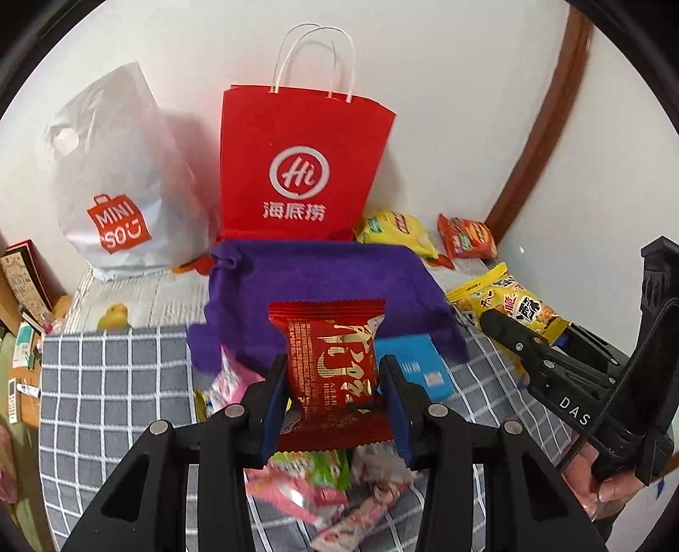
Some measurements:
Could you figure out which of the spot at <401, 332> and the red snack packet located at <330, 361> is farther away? The spot at <401, 332> sits farther back.
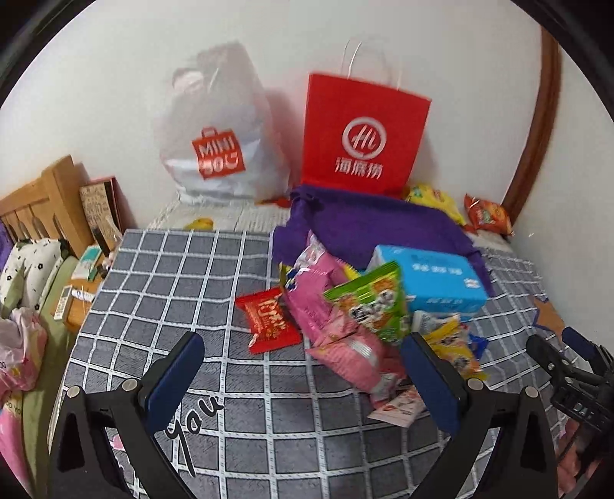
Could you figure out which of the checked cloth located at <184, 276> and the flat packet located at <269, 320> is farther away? The checked cloth sits farther back.
